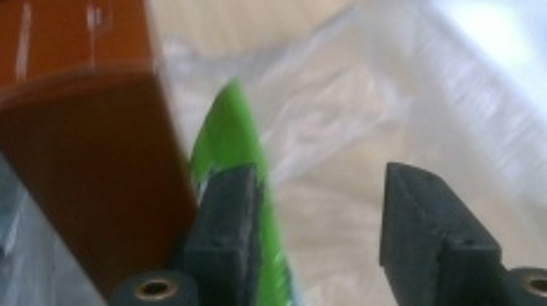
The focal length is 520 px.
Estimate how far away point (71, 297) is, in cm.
28.0
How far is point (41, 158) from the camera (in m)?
0.147
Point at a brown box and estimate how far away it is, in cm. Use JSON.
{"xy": [71, 107], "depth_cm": 13.7}
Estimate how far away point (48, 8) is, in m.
0.153
